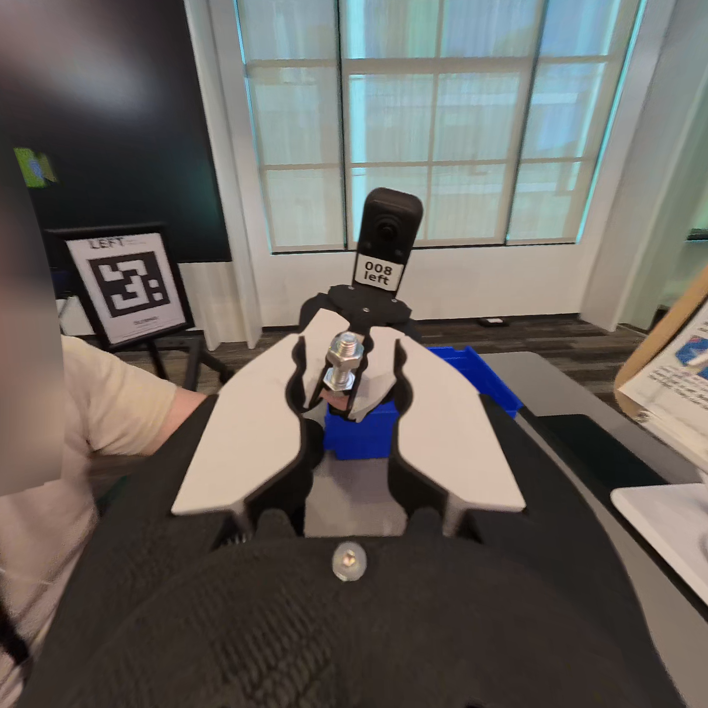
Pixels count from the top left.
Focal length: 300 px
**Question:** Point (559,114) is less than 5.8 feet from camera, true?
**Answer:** no

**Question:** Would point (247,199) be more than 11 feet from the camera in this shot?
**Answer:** no

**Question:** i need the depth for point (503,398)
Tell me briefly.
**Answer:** Depth: 1.5 feet.

